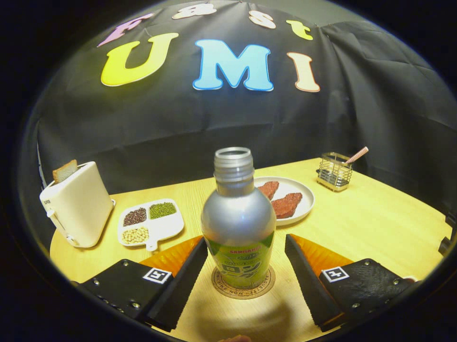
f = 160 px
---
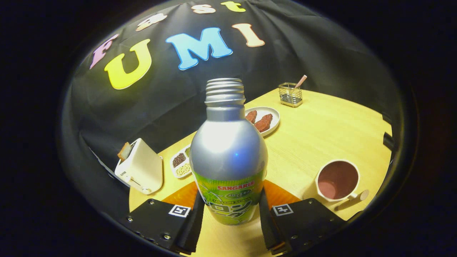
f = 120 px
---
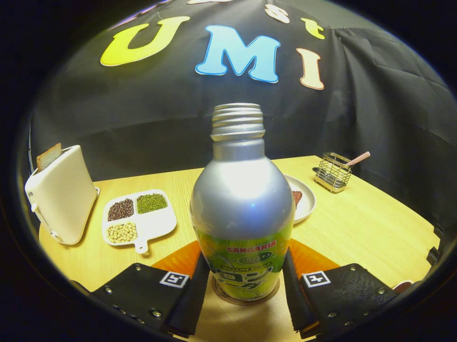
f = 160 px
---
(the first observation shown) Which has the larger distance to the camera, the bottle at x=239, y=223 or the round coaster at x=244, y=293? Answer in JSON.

{"estimate": "round coaster"}

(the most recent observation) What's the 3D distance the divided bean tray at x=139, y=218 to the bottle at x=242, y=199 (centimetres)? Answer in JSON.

{"estimate_cm": 24.6}

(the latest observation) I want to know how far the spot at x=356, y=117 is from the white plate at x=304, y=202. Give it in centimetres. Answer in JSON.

{"estimate_cm": 77.1}

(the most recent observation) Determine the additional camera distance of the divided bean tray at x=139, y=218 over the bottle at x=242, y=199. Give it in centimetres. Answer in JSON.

{"estimate_cm": 16.2}

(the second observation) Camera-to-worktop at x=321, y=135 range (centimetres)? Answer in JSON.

{"estimate_cm": 28.5}

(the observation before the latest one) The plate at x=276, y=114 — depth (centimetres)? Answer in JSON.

{"estimate_cm": 42.5}

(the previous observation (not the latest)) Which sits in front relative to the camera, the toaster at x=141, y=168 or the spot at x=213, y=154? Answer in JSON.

{"estimate": "spot at x=213, y=154"}

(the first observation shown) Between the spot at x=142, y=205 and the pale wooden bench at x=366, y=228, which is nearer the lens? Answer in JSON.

{"estimate": "pale wooden bench at x=366, y=228"}

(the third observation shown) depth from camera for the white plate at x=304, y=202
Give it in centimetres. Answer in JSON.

{"estimate_cm": 30.0}

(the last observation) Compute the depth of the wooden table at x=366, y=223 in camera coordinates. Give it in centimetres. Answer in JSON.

{"estimate_cm": 22.3}

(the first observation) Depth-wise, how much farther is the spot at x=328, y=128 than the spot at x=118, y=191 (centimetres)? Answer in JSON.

{"estimate_cm": 25.0}

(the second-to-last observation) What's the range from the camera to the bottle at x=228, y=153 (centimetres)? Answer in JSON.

{"estimate_cm": 7.3}

